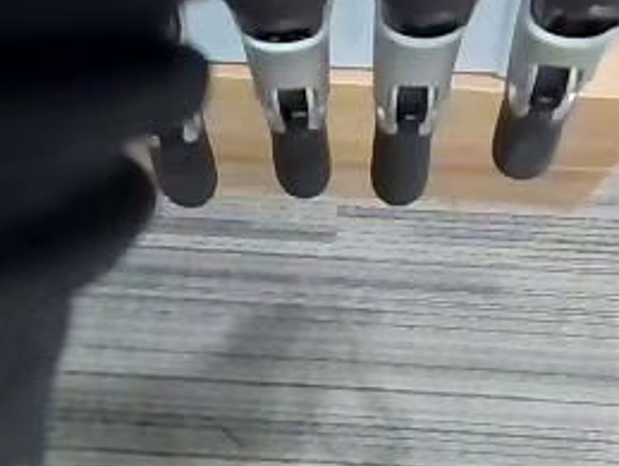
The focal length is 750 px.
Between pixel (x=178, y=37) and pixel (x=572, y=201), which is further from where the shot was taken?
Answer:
Pixel (x=572, y=201)
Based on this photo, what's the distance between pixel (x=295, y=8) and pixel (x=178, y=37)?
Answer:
9.5 cm
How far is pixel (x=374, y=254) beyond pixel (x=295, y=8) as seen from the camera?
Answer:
50.7 cm
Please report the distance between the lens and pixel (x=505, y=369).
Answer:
63.7 cm
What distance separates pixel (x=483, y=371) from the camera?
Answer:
63.6 cm
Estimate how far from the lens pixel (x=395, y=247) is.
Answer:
67.3 cm
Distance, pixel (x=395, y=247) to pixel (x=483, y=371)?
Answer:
13.1 cm
